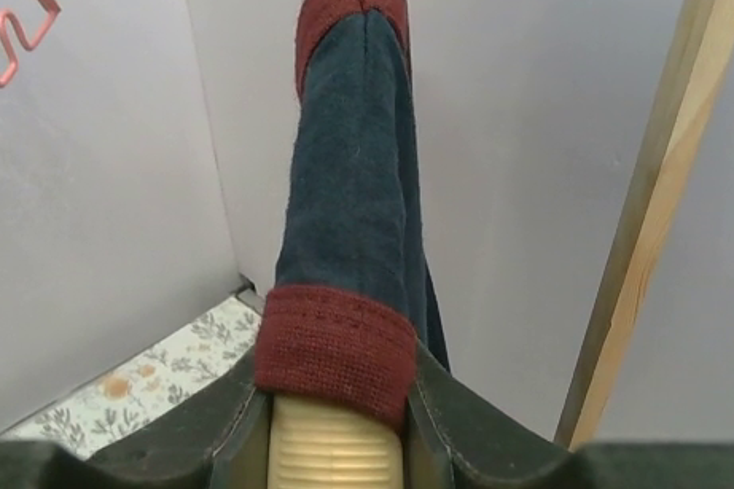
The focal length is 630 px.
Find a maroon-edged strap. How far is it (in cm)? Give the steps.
Pixel: (335, 346)
Edge pixels: (261, 326), (414, 374)
Apparent size = √((414 - 261)² + (374 - 326)²) = 160 px
Actual size ≈ 2.6 cm
Distance from the camera = focal length × actual size / apparent size = 630 × 2.6 / 160 = 10.2 cm
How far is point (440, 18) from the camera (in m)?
0.451
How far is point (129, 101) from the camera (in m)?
0.655
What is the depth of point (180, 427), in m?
0.084
